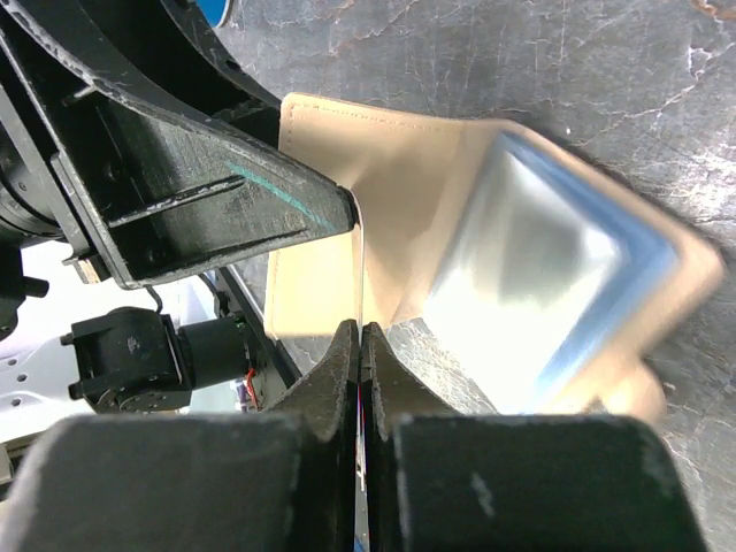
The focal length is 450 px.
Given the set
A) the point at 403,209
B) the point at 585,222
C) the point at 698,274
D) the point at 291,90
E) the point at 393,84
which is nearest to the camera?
the point at 698,274

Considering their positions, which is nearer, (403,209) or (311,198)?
(311,198)

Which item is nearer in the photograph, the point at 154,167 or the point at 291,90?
the point at 154,167

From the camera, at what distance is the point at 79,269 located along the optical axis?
153 millimetres

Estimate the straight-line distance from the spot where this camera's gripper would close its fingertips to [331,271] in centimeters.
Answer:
3.0

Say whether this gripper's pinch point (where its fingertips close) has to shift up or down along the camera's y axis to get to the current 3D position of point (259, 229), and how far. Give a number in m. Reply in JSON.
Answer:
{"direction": "up", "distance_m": 0.033}

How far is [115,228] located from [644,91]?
0.169 meters

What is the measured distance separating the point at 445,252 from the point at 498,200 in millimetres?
33

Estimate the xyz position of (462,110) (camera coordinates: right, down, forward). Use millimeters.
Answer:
(41, -70, 189)

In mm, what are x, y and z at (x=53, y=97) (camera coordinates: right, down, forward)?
(-94, -54, 134)

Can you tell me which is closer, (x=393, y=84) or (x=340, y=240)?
(x=340, y=240)

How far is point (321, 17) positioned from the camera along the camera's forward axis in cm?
26.6

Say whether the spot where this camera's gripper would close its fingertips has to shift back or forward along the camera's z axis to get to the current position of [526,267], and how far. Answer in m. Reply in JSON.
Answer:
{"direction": "forward", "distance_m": 0.019}

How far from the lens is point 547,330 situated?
0.164 m

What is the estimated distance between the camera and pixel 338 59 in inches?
10.17

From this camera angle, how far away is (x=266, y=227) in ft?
0.474

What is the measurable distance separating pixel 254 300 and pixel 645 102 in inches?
15.03

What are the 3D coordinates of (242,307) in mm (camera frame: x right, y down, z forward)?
(-126, 30, 457)

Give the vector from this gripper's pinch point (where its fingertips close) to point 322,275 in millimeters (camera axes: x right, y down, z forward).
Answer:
(-14, -18, 21)

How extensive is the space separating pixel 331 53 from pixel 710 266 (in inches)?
8.73

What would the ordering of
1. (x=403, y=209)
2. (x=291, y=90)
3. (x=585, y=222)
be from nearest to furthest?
(x=585, y=222), (x=403, y=209), (x=291, y=90)

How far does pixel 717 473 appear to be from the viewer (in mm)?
131

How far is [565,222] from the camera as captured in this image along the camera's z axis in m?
0.152

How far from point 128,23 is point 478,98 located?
0.131m

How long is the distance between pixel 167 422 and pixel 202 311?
593 mm

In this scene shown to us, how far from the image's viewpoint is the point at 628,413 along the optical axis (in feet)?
0.480

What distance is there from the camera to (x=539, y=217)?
0.160m
